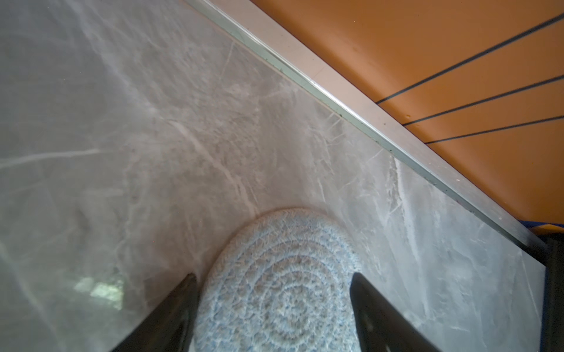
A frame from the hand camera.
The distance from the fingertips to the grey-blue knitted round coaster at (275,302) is 0.9 in.
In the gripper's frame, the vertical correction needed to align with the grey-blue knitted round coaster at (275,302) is 0.8 in down.
